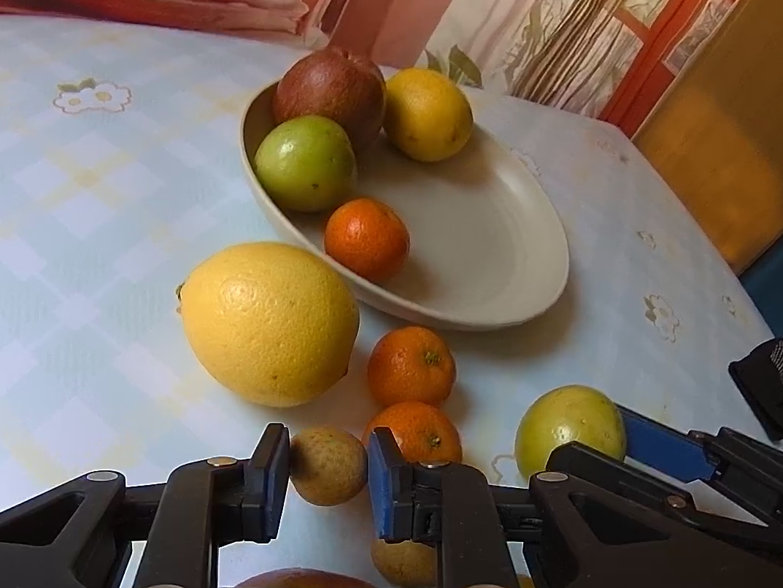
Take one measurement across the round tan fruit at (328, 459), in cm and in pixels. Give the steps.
Actual size ≈ 2.3 cm
Edge pixels: (328, 427), (328, 506)
Size in pixels = 506 - 427 = 79 px
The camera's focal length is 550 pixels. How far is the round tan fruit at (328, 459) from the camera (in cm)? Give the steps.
Depth = focal length · actual size / size in pixels = 550 · 2.3 / 79 = 16.0 cm
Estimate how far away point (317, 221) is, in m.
0.26
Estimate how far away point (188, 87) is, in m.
0.31
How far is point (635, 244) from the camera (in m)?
0.40
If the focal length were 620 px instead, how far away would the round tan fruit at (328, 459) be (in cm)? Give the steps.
Depth = focal length · actual size / size in pixels = 620 · 2.3 / 79 = 18.1 cm
